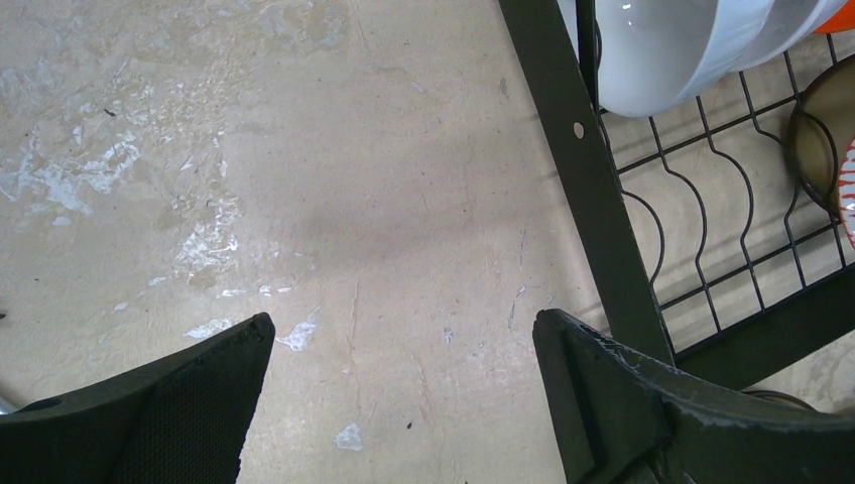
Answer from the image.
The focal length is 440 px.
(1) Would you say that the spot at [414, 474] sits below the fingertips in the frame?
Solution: Yes.
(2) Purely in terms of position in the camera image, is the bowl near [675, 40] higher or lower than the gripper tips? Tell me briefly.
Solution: The bowl near [675, 40] is higher in the camera image.
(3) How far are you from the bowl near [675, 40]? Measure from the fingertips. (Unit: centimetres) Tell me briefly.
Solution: Estimated at 17.9 cm.
